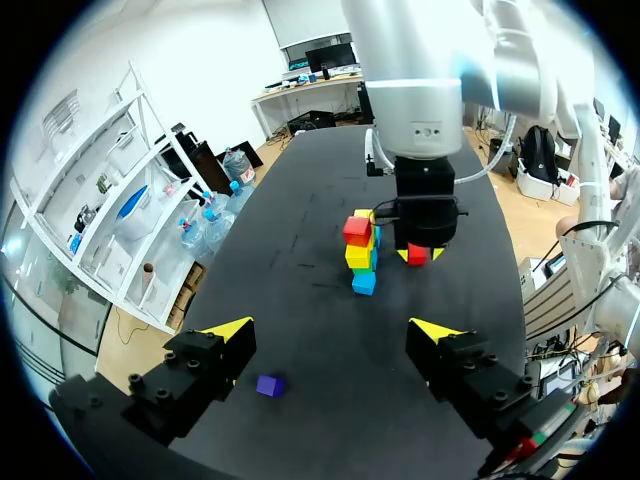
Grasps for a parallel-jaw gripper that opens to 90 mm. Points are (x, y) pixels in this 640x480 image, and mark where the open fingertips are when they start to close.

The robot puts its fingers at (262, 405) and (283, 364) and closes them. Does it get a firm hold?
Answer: Yes

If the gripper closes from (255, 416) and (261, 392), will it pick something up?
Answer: No

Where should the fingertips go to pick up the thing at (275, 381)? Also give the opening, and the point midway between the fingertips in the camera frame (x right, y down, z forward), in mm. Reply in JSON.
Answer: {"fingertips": [[273, 371], [273, 401]], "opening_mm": 53, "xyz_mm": [-89, 225, 270]}

